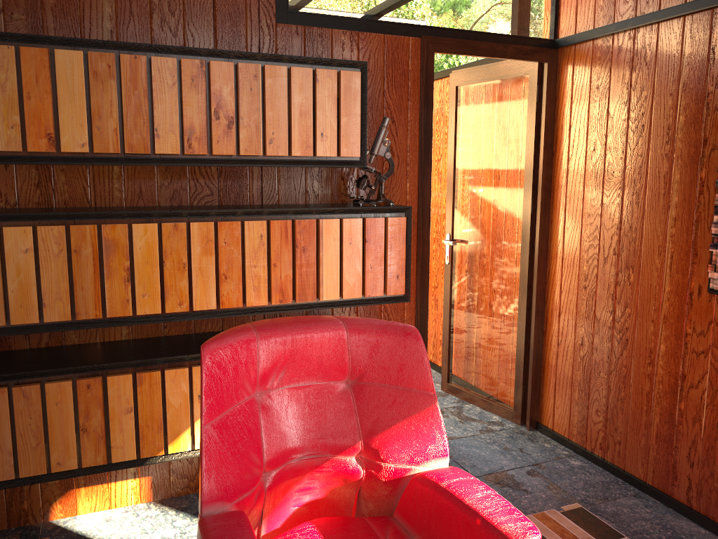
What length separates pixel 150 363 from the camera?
7.15ft

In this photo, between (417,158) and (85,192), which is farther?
(417,158)

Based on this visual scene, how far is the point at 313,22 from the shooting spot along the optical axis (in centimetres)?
253

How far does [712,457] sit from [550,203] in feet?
4.40

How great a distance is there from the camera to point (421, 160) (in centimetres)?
279

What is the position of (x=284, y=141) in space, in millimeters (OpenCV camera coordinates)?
(-267, -457, 2221)

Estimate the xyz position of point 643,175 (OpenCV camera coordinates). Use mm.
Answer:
(1178, -388, 2576)

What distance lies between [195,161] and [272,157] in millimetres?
274

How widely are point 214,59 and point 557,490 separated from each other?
2.20 metres

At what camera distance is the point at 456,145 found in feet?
11.8

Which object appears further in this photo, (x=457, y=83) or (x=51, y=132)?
(x=457, y=83)

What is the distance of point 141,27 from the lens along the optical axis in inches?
89.6

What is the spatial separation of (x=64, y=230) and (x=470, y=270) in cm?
225

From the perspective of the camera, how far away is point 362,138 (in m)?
2.36

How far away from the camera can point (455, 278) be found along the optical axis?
3691mm

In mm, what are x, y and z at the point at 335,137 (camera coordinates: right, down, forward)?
(-87, -488, 2295)

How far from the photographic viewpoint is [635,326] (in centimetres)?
266

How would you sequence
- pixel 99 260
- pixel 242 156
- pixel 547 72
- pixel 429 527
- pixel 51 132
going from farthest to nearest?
1. pixel 547 72
2. pixel 242 156
3. pixel 99 260
4. pixel 51 132
5. pixel 429 527

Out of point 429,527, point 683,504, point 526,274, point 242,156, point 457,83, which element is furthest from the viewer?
point 457,83

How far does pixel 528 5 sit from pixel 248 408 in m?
2.39

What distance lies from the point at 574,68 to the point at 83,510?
285 cm

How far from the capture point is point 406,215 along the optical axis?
2.49m

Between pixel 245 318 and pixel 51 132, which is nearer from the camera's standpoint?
pixel 51 132
